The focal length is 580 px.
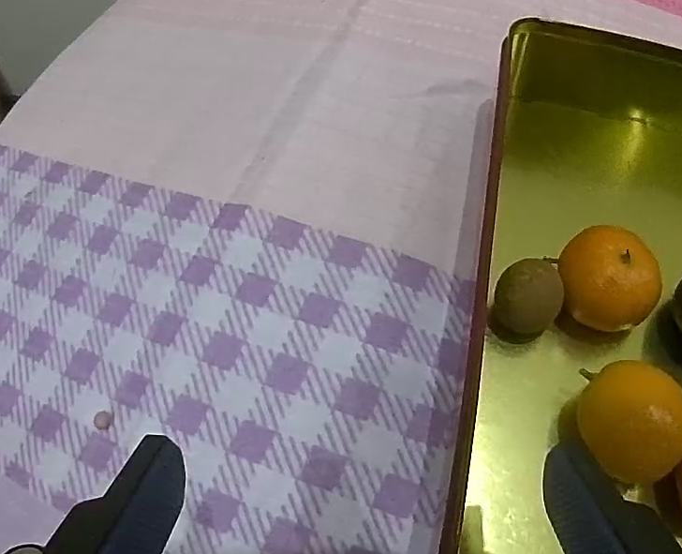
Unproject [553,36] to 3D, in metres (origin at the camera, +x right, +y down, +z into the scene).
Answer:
(0.090, -0.104, 0.220)

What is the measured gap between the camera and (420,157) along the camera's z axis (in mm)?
240

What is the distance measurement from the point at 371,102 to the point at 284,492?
17.5 centimetres

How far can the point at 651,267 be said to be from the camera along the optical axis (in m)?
0.18

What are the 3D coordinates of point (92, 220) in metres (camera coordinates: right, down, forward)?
(-0.109, -0.025, 0.236)

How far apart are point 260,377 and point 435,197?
10.0 cm

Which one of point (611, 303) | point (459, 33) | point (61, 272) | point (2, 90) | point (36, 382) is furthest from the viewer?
point (2, 90)

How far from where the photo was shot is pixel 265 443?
183 mm

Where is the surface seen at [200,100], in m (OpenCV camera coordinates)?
(-0.069, -0.087, 0.269)

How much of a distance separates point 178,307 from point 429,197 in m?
0.11

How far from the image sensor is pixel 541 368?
0.19 metres

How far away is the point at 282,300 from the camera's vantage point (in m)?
0.21

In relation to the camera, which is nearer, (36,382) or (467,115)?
(36,382)

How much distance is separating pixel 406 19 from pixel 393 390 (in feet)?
0.69

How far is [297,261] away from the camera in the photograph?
21.7 centimetres

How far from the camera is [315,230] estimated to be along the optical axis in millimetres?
223

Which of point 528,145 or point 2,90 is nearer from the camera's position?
point 528,145

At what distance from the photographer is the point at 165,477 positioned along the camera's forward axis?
0.10m

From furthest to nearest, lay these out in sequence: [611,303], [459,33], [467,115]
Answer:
1. [459,33]
2. [467,115]
3. [611,303]

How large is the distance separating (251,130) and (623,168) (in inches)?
6.66

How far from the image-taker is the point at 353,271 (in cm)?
21.3

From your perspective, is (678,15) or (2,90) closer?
(678,15)

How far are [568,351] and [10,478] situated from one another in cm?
21.0
